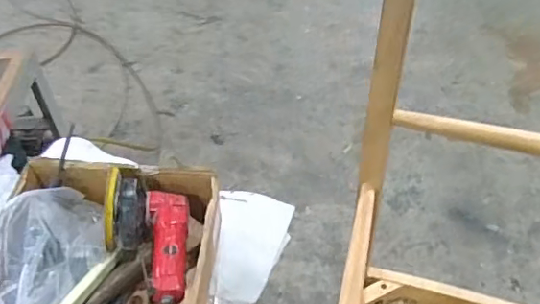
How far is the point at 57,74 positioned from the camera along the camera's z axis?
7.466 feet

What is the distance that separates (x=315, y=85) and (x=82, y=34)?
113.7 centimetres

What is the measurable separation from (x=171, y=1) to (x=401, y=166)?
1.460 meters

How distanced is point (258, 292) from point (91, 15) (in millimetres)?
2163

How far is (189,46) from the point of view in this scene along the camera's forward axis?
234.8cm

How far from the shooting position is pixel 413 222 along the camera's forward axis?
5.656 ft

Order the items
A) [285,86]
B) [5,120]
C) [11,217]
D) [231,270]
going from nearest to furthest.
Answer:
[11,217] < [231,270] < [5,120] < [285,86]

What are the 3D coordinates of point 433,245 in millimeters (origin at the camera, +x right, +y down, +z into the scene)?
(497, 290, 1652)

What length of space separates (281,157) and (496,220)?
0.738m

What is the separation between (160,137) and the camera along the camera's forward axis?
202.2cm

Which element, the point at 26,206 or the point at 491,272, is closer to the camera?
the point at 26,206

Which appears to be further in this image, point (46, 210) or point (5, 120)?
point (5, 120)

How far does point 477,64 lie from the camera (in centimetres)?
226.6

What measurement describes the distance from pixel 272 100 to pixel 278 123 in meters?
0.106

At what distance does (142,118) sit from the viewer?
2110mm

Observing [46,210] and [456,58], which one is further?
[456,58]

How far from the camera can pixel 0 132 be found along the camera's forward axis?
1.040 metres

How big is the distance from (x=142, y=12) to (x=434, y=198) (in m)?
1.620

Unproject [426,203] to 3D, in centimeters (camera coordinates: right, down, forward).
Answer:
(50.5, 17.1, 176.1)

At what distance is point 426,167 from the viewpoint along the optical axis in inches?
72.86

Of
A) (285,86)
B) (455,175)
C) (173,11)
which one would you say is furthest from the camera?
(173,11)

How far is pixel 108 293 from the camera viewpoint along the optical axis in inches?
27.39

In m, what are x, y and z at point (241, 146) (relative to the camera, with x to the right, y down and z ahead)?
(-0.109, -0.019, 1.977)
